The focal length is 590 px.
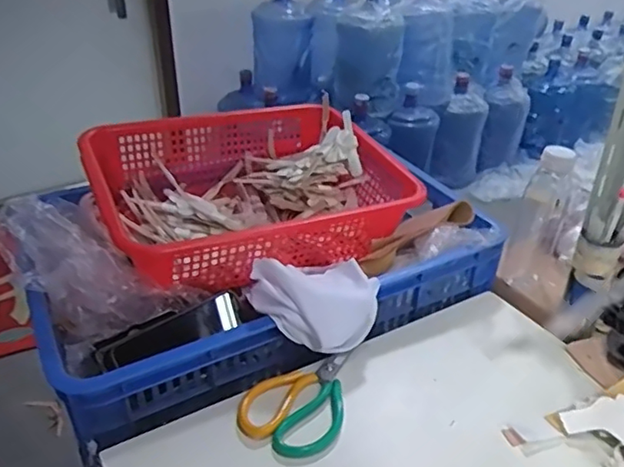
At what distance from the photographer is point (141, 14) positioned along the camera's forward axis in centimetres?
220.5

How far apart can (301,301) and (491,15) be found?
2022 millimetres

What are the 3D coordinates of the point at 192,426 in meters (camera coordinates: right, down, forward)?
(-0.120, 0.194, 0.591)

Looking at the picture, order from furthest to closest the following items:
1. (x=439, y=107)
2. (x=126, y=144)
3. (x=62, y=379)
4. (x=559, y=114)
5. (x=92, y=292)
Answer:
1. (x=559, y=114)
2. (x=439, y=107)
3. (x=126, y=144)
4. (x=92, y=292)
5. (x=62, y=379)

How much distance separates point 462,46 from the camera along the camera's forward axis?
2314mm

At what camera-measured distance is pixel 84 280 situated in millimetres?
638

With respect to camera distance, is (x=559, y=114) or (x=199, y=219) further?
(x=559, y=114)

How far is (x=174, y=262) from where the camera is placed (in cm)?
66.7

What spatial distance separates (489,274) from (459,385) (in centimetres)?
21.8

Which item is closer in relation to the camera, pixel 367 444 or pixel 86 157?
pixel 367 444

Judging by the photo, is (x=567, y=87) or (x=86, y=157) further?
(x=567, y=87)

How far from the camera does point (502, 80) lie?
8.007ft

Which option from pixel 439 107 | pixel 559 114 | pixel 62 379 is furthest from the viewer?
pixel 559 114

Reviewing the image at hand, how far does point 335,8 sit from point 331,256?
174.4 cm

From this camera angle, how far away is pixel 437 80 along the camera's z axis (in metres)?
2.27

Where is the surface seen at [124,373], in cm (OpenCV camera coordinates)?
(-18.6, 13.9, 58.3)

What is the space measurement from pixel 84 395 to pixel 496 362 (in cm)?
44.3

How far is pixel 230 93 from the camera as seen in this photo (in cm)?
240.0

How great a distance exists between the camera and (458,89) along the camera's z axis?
2.33m

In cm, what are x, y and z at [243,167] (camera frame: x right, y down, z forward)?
(-11.0, -10.8, 95.1)

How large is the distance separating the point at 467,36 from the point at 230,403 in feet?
6.87

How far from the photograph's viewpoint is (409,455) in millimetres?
581

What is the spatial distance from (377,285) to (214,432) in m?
0.25
